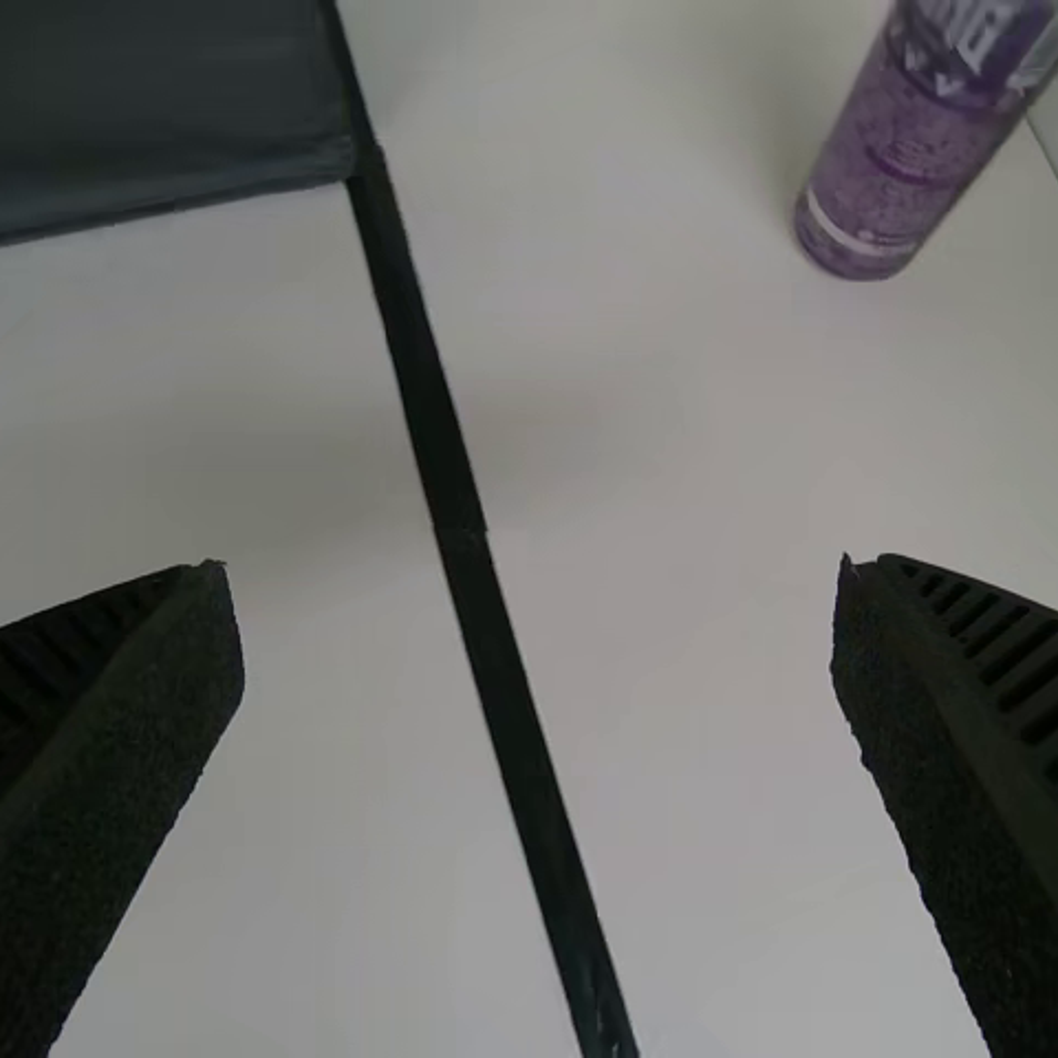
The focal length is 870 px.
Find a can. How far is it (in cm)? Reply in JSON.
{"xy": [918, 157], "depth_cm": 30.7}
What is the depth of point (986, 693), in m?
0.09
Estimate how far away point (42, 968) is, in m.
0.07
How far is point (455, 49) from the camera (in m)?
0.39
